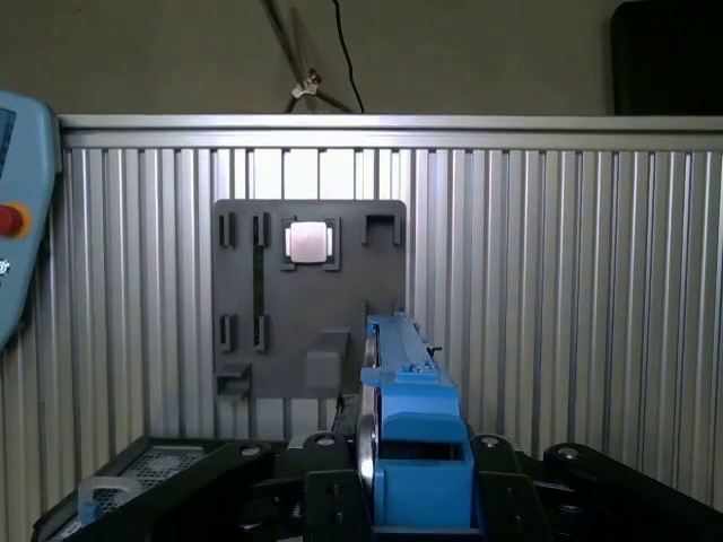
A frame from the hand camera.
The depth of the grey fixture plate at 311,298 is 48.1 cm.
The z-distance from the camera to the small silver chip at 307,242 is 46.6 cm.
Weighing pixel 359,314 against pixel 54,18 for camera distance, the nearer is pixel 359,314.
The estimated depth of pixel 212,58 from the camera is 127.5 cm.
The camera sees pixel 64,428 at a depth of 49.5 cm.
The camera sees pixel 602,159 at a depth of 48.3 cm.
